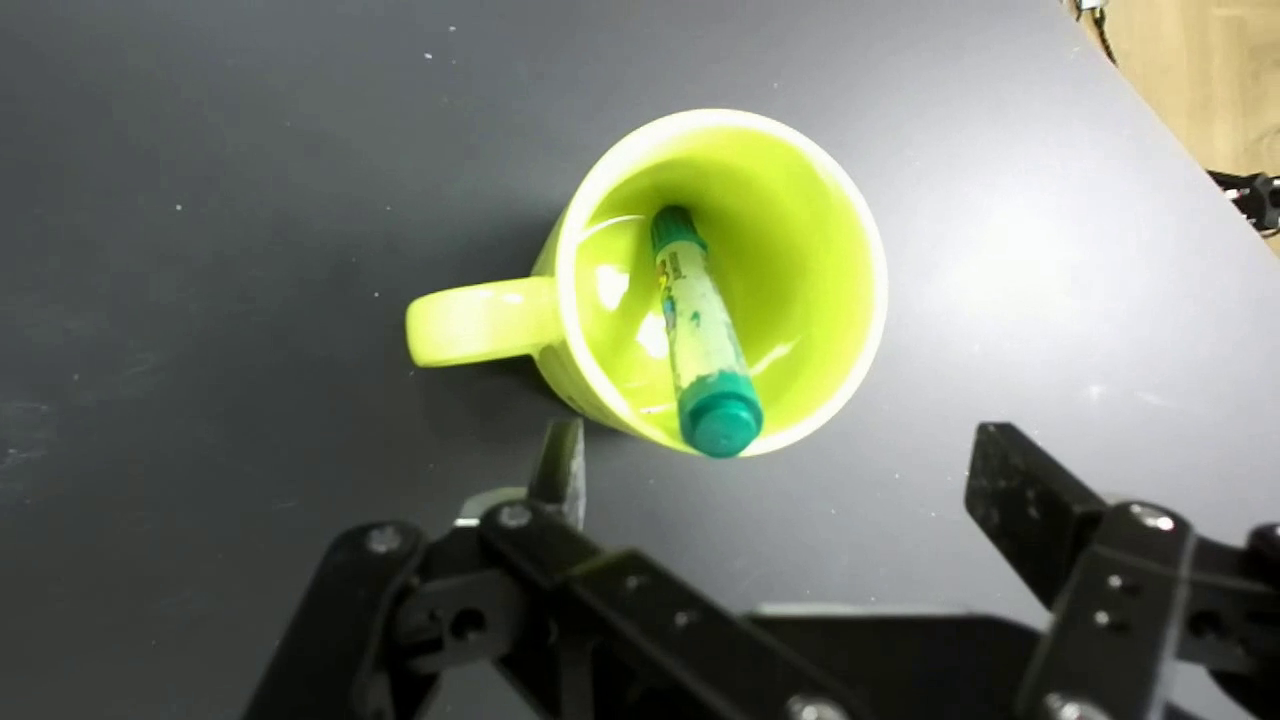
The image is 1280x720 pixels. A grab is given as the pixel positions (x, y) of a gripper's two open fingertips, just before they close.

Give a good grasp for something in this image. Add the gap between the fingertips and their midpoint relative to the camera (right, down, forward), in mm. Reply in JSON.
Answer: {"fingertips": [[648, 314], [844, 421]], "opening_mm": 63, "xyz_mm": [28, 2, 196]}

